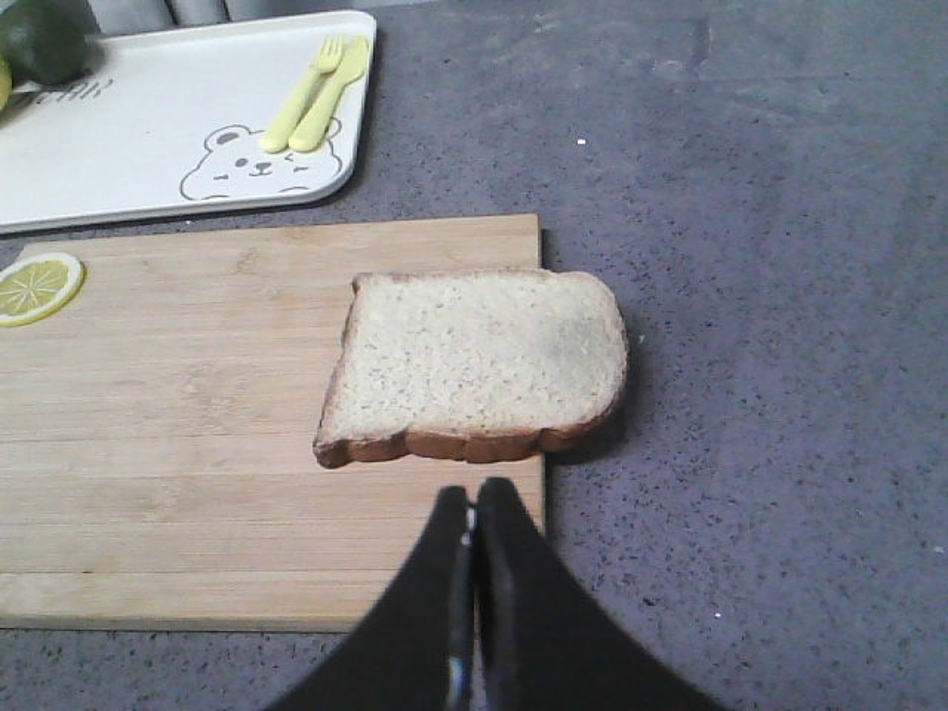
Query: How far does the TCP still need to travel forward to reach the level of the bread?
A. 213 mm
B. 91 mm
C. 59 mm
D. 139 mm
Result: A
